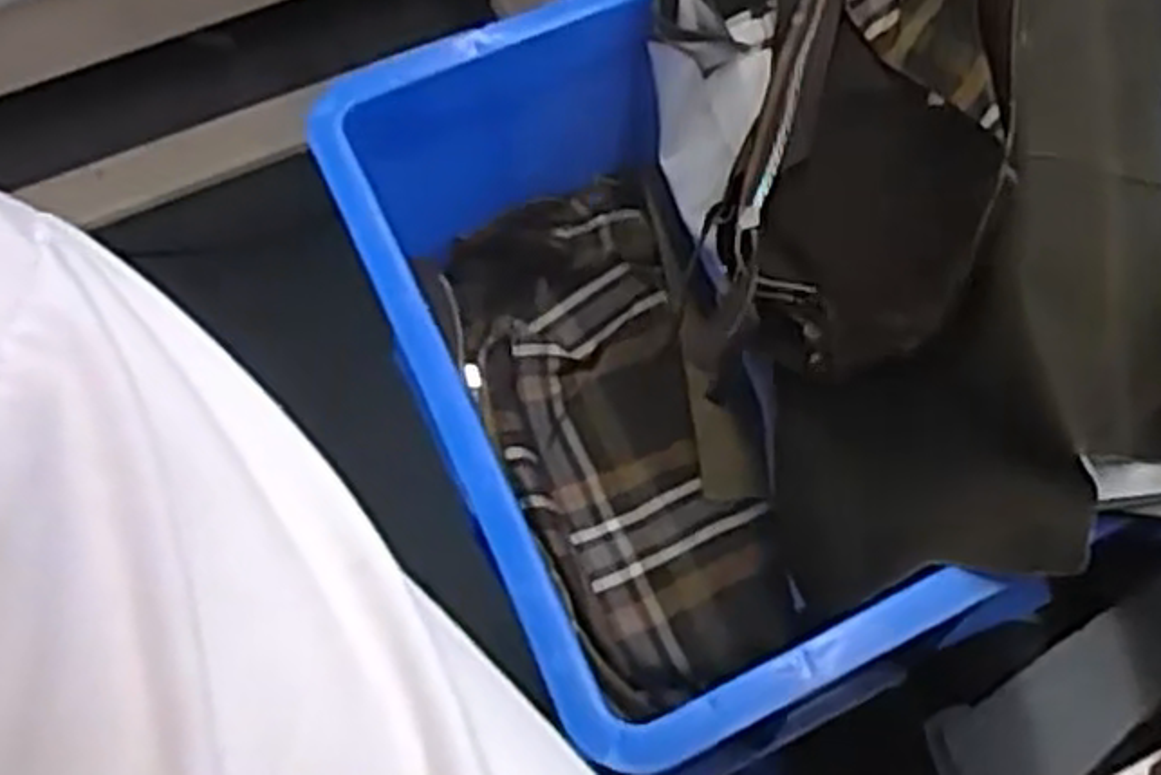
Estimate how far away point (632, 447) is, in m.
0.651
